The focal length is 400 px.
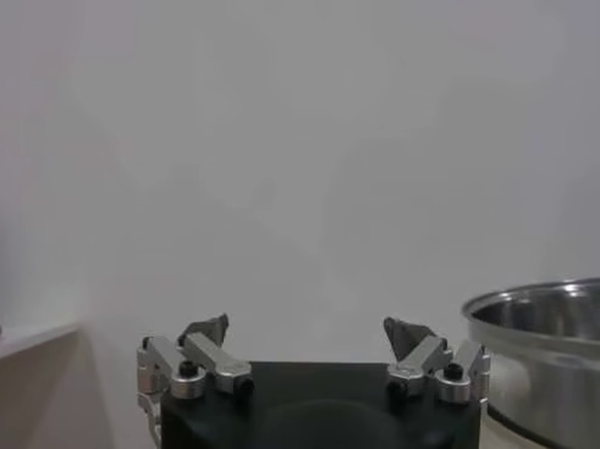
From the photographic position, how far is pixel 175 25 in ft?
2.309

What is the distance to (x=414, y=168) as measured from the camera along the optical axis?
2.245ft

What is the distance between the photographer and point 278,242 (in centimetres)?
69.3

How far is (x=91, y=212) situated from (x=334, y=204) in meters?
0.429

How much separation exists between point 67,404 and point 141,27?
68.6 centimetres

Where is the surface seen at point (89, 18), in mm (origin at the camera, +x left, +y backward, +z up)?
(376, -709, 368)

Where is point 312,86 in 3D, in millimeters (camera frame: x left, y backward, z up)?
(-21, -693, 238)

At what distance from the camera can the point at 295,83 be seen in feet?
2.277

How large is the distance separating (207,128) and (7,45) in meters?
0.399

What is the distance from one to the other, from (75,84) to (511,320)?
0.770 metres

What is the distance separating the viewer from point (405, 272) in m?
0.683

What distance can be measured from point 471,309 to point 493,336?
0.107 meters

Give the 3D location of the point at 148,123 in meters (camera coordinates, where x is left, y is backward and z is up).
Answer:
(0.267, -0.702, 0.177)

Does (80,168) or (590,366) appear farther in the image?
(80,168)

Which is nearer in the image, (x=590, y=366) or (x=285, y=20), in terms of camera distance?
(x=590, y=366)

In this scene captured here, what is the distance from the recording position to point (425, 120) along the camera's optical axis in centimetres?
68.4

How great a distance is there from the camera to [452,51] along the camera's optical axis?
0.683 m

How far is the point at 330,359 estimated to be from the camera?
2.256 feet

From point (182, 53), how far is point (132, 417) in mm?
651

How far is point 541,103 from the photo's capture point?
2.201 ft

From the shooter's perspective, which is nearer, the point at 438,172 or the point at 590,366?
the point at 590,366
